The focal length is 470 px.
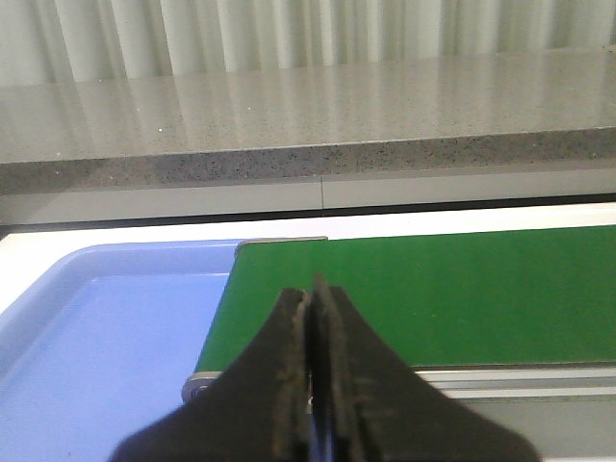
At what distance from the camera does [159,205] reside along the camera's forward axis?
0.614m

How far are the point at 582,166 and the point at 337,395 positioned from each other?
1.920 ft

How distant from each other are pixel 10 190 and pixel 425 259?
1.741 feet

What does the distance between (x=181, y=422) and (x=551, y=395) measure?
0.263 m

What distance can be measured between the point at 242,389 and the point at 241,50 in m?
1.018

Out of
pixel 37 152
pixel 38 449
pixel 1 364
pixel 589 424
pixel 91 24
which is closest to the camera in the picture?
pixel 589 424

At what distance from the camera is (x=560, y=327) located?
28.2 cm

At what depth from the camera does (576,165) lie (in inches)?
21.95

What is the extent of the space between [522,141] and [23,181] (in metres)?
0.605

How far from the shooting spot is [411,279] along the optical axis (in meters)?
0.341

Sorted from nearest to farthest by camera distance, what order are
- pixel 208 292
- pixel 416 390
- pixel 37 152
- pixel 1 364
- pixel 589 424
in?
pixel 416 390 < pixel 589 424 < pixel 1 364 < pixel 208 292 < pixel 37 152

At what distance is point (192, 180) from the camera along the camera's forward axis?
589 millimetres

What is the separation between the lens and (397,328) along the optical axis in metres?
0.296

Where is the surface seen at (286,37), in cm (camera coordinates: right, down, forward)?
(-4.7, -36.4, 99.9)

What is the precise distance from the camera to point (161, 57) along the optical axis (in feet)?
3.426

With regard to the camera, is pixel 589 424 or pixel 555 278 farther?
pixel 555 278

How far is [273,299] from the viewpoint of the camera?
0.335 meters

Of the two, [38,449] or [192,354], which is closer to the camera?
[38,449]

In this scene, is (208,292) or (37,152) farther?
(37,152)

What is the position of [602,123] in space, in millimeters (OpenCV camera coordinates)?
(334, -98, 542)

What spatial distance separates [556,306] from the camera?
0.301m

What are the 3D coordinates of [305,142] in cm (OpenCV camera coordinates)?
(-0.4, -8.1, 57.0)

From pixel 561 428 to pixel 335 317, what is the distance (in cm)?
25.3
